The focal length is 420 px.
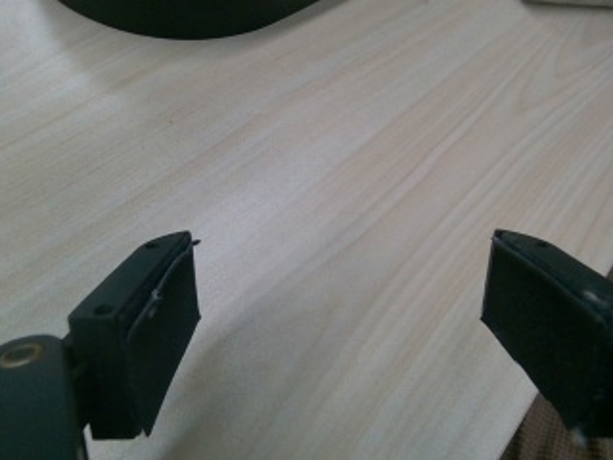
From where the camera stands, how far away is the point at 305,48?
0.194 metres

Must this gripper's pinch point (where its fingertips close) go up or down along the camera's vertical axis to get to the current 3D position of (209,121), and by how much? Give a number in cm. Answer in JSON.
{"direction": "up", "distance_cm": 5.1}

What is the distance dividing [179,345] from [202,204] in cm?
7.2

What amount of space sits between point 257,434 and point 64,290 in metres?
0.074

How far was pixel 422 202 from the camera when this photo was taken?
169 mm

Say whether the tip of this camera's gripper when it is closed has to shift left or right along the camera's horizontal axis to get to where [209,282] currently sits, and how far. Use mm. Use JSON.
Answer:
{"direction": "left", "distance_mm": 40}

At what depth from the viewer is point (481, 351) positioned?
0.145 m

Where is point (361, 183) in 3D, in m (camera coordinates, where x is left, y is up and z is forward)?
(-0.022, 0.019, 0.167)

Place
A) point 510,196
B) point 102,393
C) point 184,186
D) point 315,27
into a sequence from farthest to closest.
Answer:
point 315,27 → point 510,196 → point 184,186 → point 102,393

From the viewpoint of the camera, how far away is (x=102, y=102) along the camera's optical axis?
0.161m

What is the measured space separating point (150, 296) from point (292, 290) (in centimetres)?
7.3

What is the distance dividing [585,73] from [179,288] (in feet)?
0.807

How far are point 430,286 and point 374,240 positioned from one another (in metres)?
0.026

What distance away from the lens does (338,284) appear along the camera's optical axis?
0.147 metres

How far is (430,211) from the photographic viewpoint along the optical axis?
16.7 cm

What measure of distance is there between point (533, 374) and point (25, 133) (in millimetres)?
174

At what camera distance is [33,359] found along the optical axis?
6.0cm

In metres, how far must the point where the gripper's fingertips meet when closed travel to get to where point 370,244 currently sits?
0.046

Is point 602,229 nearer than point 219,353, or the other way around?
point 219,353

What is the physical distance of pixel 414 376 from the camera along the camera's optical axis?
13.7 centimetres

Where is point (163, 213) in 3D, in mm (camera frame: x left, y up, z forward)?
(50, 6, 146)

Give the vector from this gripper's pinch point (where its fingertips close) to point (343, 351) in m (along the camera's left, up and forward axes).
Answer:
(-0.004, -0.032, 0.023)

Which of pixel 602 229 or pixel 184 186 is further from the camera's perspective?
pixel 602 229

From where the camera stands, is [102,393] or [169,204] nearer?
[102,393]

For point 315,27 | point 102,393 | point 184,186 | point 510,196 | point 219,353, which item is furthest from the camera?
point 315,27

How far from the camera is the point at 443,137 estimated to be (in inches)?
7.34

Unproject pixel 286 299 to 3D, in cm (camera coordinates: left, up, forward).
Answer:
(0.7, -2.4, 14.1)
